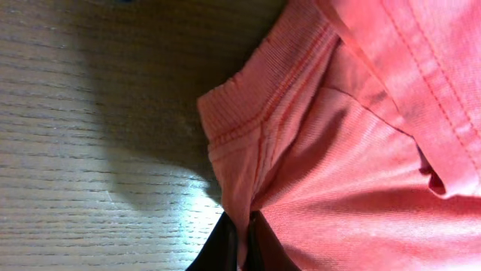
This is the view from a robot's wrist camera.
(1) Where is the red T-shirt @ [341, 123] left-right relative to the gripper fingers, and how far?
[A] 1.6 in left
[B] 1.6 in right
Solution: [B] 1.6 in right
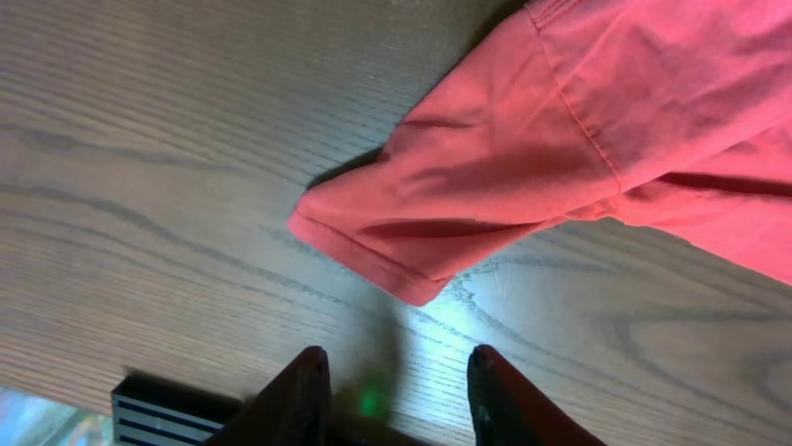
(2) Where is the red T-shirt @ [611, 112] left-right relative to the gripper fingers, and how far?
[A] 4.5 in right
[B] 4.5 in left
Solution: [A] 4.5 in right
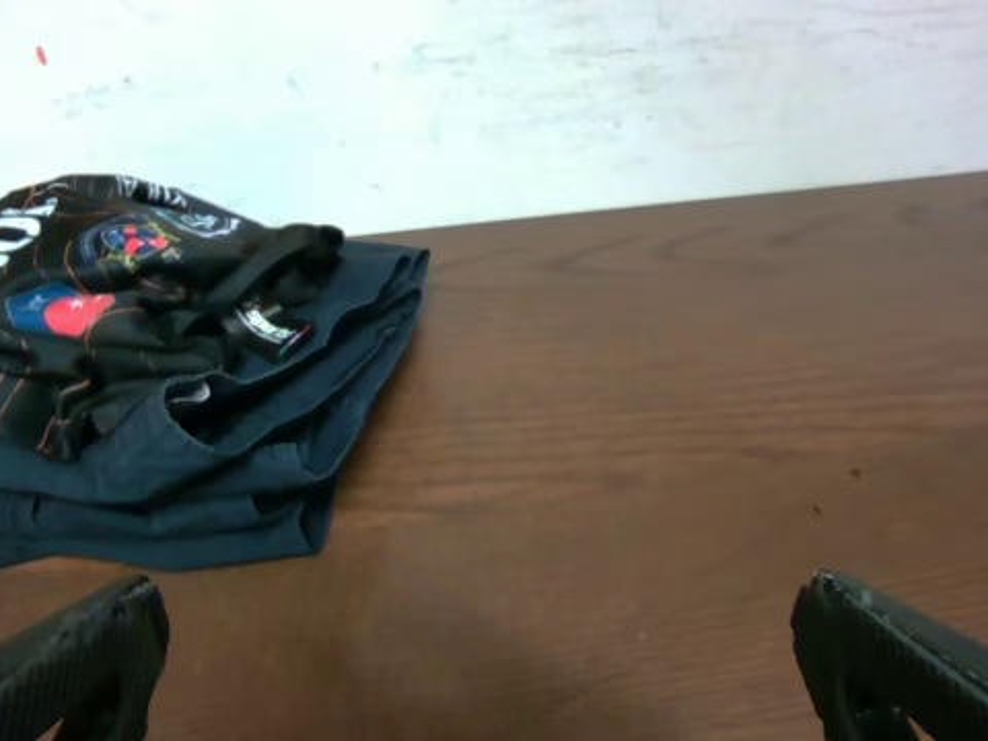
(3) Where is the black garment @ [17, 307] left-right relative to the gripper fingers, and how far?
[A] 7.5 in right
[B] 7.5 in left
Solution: [B] 7.5 in left
